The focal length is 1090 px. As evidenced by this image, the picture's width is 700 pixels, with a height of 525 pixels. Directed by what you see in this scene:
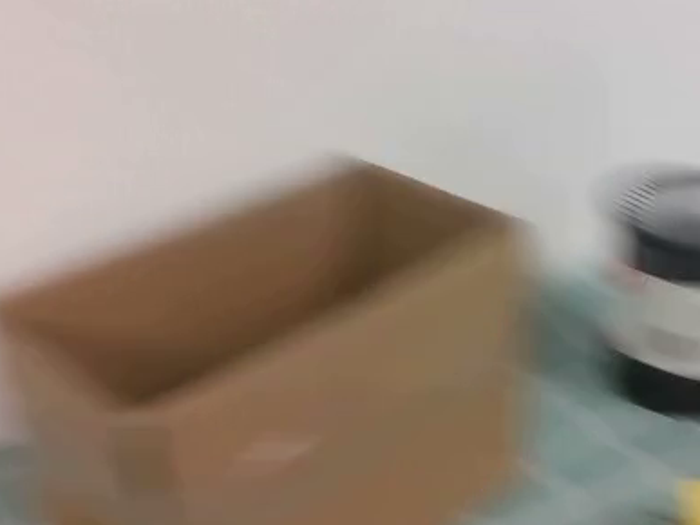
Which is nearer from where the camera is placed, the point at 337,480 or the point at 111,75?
the point at 337,480

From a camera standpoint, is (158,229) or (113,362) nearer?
(113,362)

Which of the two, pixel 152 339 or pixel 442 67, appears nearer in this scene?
pixel 152 339

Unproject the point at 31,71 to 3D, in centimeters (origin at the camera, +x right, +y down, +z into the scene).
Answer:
(-14.7, -8.8, 52.8)

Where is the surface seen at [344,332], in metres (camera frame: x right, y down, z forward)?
(-0.002, 0.025, 0.399)

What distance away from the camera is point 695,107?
709mm

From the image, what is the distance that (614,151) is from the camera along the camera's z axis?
2.271ft

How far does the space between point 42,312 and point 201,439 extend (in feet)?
0.39

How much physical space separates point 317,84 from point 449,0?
0.09 meters

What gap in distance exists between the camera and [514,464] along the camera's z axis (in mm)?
514

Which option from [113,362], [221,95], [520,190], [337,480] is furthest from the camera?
[520,190]

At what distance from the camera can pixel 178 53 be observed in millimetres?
552

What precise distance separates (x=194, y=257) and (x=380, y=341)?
0.12 metres

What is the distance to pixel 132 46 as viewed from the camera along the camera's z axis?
54.2cm

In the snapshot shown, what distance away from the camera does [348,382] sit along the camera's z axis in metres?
0.40

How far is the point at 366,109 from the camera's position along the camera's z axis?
60.7 centimetres

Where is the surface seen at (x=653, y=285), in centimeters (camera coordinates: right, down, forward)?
(15.7, 1.2, 55.9)

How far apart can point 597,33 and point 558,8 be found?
0.114 ft

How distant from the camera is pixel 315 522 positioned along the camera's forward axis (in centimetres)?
41.2

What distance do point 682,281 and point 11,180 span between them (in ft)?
1.09

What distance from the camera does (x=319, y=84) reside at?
589 millimetres

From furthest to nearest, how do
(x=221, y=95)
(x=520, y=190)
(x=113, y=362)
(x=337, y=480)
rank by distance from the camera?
(x=520, y=190)
(x=221, y=95)
(x=113, y=362)
(x=337, y=480)

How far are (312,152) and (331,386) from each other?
23.2 centimetres
